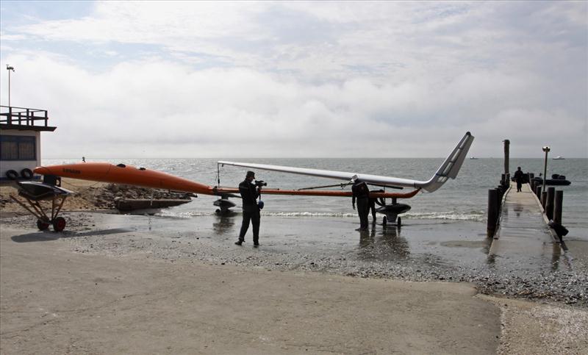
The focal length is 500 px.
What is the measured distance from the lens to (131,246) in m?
12.2

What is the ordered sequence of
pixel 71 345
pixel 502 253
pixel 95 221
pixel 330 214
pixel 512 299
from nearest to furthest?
1. pixel 71 345
2. pixel 512 299
3. pixel 502 253
4. pixel 95 221
5. pixel 330 214

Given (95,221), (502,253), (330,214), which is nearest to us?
(502,253)

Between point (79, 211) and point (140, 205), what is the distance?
2970 millimetres

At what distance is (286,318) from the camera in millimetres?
6742

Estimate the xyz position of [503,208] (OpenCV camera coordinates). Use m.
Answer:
(8.54, 1.26, 20.45)

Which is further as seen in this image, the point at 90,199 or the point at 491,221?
the point at 90,199

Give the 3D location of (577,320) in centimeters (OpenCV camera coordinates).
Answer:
(373, 187, 661)

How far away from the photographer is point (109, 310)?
7219 millimetres

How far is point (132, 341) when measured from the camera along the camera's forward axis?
6121mm

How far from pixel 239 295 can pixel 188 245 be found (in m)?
4.96

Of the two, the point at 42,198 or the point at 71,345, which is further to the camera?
the point at 42,198

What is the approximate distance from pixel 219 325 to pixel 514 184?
120ft

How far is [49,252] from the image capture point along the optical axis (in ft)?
36.4

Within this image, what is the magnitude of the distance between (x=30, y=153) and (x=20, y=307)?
23.0m

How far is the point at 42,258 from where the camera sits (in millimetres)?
10406

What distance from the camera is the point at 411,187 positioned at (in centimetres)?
1622

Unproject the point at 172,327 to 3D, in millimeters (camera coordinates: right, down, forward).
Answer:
(-1577, 1943, 6512)

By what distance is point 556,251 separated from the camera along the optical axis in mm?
11422

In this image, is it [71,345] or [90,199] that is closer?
[71,345]

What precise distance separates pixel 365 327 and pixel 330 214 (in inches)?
651

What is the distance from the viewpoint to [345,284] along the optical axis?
8.41m

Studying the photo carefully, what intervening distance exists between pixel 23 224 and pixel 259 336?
12.3 m
